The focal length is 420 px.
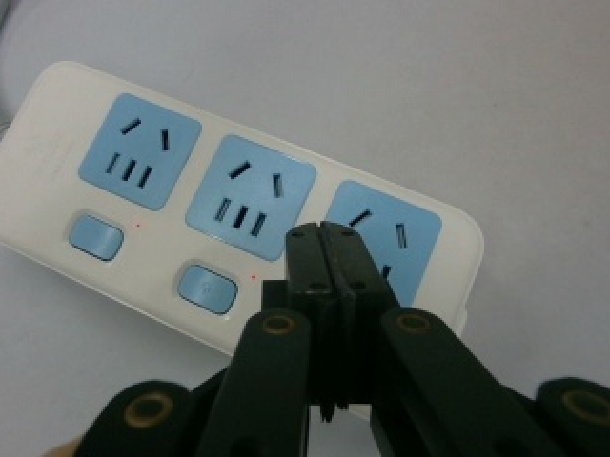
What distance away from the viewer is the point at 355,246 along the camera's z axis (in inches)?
3.68

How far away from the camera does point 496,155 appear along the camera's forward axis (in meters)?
0.17

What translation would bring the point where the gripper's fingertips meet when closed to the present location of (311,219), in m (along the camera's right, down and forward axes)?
(-0.002, -0.010, 0.018)

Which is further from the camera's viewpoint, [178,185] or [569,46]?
[569,46]

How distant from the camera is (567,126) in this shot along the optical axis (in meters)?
0.17

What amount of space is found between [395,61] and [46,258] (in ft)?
0.50

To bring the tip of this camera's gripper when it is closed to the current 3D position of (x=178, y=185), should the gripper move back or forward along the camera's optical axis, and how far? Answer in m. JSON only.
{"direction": "forward", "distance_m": 0.022}

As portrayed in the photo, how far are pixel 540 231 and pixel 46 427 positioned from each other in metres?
0.20

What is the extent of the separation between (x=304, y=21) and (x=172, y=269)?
0.12m

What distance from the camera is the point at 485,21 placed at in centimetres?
17.8

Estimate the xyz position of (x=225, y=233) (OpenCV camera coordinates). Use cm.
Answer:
(-2.6, 0.2, 13.2)

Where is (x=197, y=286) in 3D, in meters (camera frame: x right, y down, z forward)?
(-0.034, 0.018, 0.130)

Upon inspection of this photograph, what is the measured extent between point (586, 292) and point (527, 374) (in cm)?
3.8

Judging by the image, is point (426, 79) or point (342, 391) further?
point (426, 79)

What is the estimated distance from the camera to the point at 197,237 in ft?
0.43

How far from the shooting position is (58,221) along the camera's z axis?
0.14m

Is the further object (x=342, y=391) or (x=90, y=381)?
(x=90, y=381)

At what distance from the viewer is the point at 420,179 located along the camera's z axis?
165 mm

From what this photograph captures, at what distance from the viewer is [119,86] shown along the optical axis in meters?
0.14

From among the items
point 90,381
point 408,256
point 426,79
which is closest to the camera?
point 408,256

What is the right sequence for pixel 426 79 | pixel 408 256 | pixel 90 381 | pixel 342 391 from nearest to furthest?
1. pixel 342 391
2. pixel 408 256
3. pixel 90 381
4. pixel 426 79

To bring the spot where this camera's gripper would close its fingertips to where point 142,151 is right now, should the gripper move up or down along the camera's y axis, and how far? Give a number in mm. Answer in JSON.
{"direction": "up", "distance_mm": 34}

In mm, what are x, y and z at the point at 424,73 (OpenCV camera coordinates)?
(49, -65, 174)

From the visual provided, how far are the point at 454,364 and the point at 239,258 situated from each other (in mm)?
82

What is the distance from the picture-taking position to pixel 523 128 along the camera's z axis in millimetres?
168

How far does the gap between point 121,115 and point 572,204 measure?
171 mm

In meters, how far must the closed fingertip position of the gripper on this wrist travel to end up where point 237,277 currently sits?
0.03
